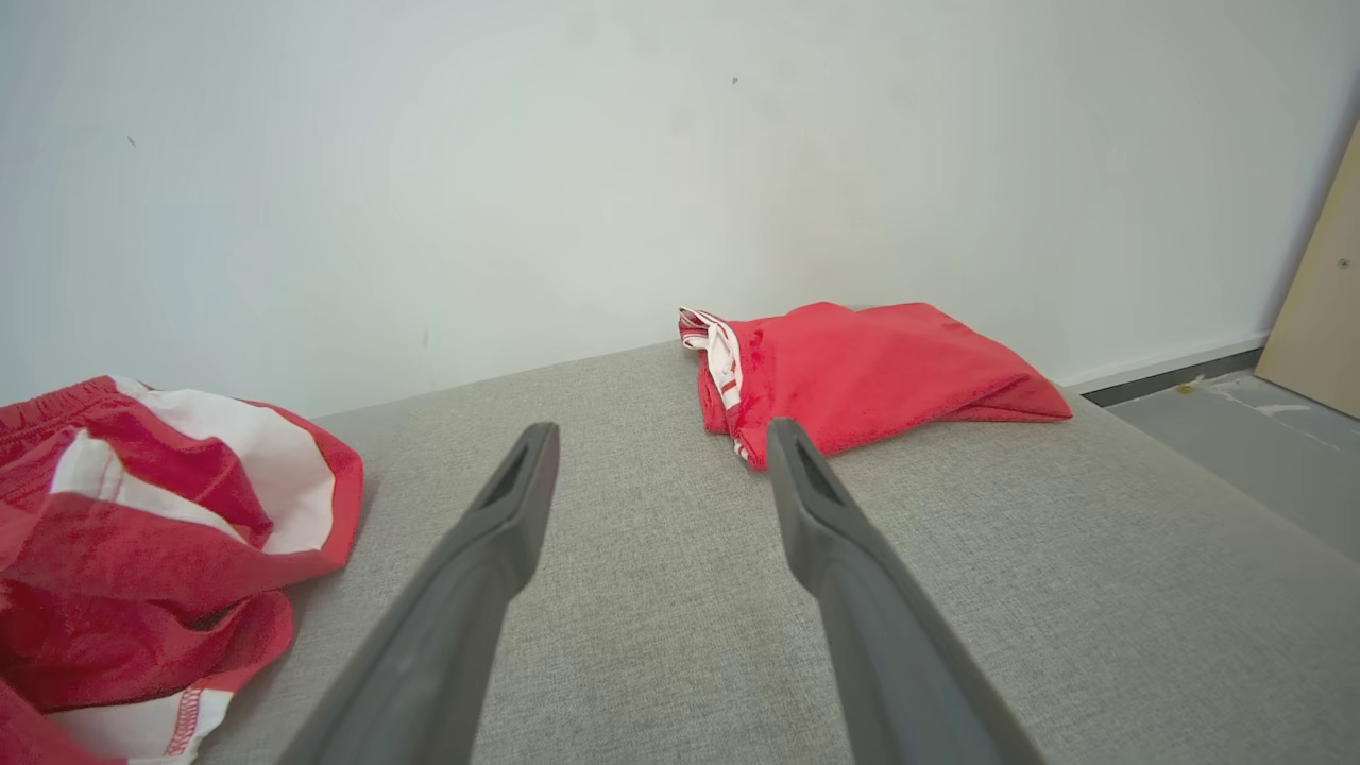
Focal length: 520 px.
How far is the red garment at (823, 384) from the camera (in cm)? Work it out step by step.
Actual size ≈ 19.6 cm
Endpoints: (699, 390), (1042, 376)
Size in pixels = √((1042 - 699)² + (390 - 376)²) = 343 px
Distance from the camera = focal length × actual size / size in pixels = 520 × 19.6 / 343 = 29.7 cm
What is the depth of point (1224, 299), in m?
0.76
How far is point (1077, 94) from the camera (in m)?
0.59
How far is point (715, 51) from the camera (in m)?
0.51
